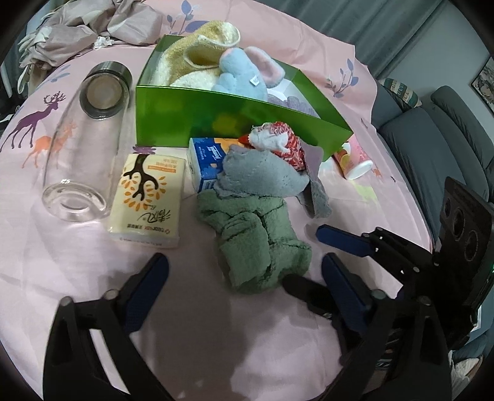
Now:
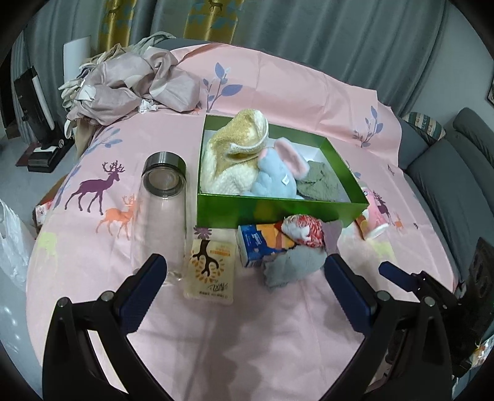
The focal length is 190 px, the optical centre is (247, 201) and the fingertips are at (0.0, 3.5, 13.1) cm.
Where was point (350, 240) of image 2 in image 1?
[330, 176]
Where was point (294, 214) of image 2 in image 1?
[266, 122]
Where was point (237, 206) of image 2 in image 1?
[190, 115]
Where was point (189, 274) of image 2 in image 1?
[116, 200]
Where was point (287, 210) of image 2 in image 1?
[255, 121]
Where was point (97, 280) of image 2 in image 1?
[15, 225]
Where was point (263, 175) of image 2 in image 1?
[226, 76]
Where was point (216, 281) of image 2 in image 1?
[153, 208]
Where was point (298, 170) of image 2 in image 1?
[270, 76]
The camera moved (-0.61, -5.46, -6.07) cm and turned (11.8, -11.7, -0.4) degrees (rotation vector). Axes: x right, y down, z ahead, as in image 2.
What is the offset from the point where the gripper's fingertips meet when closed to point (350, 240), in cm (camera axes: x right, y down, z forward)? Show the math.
Same point in image 1: (330, 176)
Lens distortion: too large to triangulate
Depth by eye ≈ 29.7 cm
Right of the camera ≈ 18.2 cm
Down from the camera ≈ 6.9 cm
Offset = (right, down, depth) − fingertips = (18.2, 6.9, 29.7) − (0.0, 3.5, 13.1) = (18.2, 3.4, 16.6) cm
Would the fingertips close on that exact spot? no
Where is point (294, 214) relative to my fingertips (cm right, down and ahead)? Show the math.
Same point in image 1: (266, 122)
Lens distortion: too large to triangulate
Depth by eye ≈ 25.0 cm
Right of the camera = (x − centre x) × depth / focal length = (294 − 247) × 25.0 / 190 = 6.2 cm
Down from the camera = (y − centre y) × depth / focal length = (214 − 201) × 25.0 / 190 = 1.7 cm
Offset = (right, down, depth) − fingertips = (6.2, 1.7, 25.0) − (0.0, 3.5, 13.1) = (6.2, -1.8, 11.9) cm
Would the fingertips close on that exact spot? no
